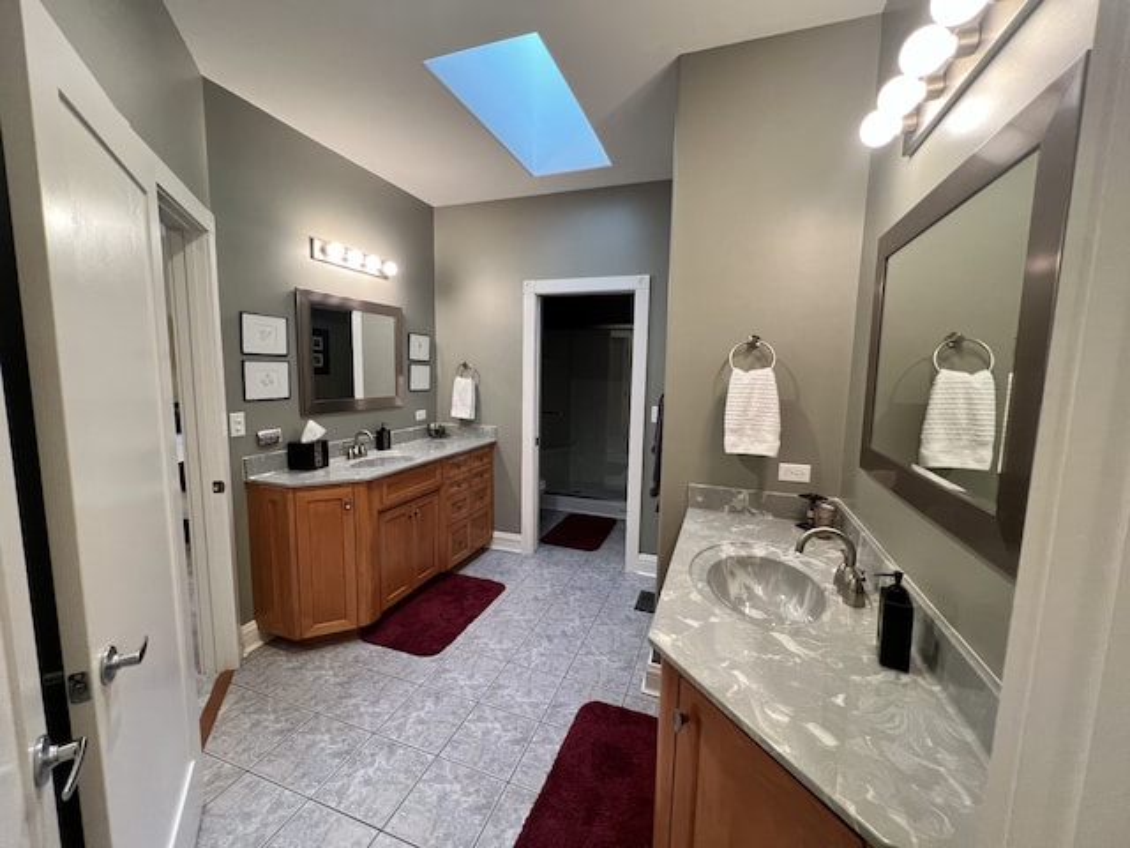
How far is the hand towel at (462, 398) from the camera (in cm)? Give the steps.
Edges: (464, 376), (463, 420)
True size ~ 34.6 cm
Apparent size = sqrt((464 - 463)**2 + (420 - 376)**2) = 44 px
Focal length ~ 450 px
Depth = focal length * true size / apparent size = 450 * 34.6 / 44 = 353.9 cm
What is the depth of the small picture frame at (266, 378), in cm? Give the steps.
Edges: (242, 380), (290, 380)
True size ~ 24.6 cm
Apparent size = 290 - 242 = 48 px
Depth = focal length * true size / apparent size = 450 * 24.6 / 48 = 230.6 cm
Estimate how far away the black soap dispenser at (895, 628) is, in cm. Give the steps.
Edges: (898, 570), (894, 671)
True size ~ 21.8 cm
Apparent size = sqrt((898 - 894)**2 + (671 - 570)**2) = 101 px
Depth = focal length * true size / apparent size = 450 * 21.8 / 101 = 97.1 cm
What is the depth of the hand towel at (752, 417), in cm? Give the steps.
Edges: (753, 369), (751, 456)
True size ~ 34.0 cm
Apparent size = sqrt((753 - 751)**2 + (456 - 369)**2) = 87 px
Depth = focal length * true size / apparent size = 450 * 34.0 / 87 = 175.9 cm
